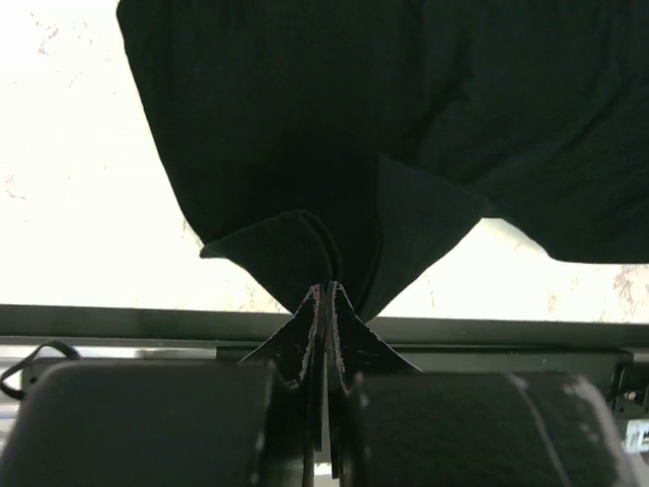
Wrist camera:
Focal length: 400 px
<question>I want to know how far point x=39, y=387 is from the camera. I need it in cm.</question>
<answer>3.4 cm or so.</answer>
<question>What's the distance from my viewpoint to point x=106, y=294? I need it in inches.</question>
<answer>12.9 in, roughly.</answer>
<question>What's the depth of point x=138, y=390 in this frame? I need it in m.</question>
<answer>I'd estimate 0.033 m.</answer>
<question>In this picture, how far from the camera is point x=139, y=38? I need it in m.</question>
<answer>Roughly 0.302 m.</answer>
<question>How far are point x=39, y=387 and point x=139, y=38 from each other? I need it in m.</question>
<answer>I'd say 0.341 m.</answer>
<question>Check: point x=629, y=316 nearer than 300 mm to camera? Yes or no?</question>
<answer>No.</answer>
